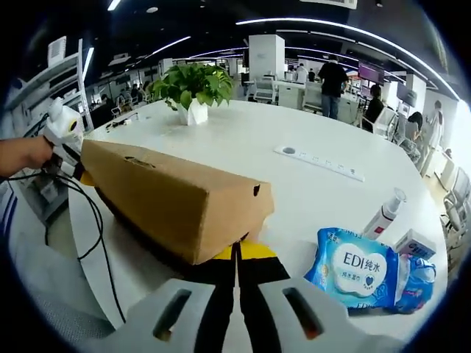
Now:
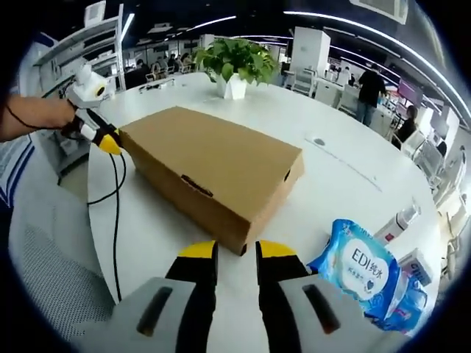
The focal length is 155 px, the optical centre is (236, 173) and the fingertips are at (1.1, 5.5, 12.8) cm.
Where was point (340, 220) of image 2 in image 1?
[324, 229]
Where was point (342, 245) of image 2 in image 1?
[331, 254]
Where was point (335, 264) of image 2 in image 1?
[327, 273]
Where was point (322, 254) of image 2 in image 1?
[312, 267]
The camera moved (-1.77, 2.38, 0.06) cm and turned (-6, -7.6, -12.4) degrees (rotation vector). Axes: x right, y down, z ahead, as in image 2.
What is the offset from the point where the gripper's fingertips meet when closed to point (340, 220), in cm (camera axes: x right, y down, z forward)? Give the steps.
In image 1: (324, 229)
Lens distortion: too large to triangulate
Depth by eye ~ 18.7 cm
Right of the camera ~ 15.7 cm
Down from the camera ~ 7.0 cm
Offset = (right, down, depth) - fingertips = (15.7, 7.0, 18.7) - (1.1, 5.5, 12.8) = (14.6, 1.5, 5.9) cm
Would the fingertips close on that exact spot? no
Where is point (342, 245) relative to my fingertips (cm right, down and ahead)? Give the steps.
In image 1: (331, 254)
Lens distortion: too large to triangulate
Depth by eye ~ 15.4 cm
Right of the camera ~ 14.2 cm
Down from the camera ~ 9.6 cm
Offset = (right, down, depth) - fingertips = (14.2, 9.6, 15.4) - (1.1, 5.5, 12.8) = (13.1, 4.1, 2.6) cm
Would the fingertips close on that exact spot? no
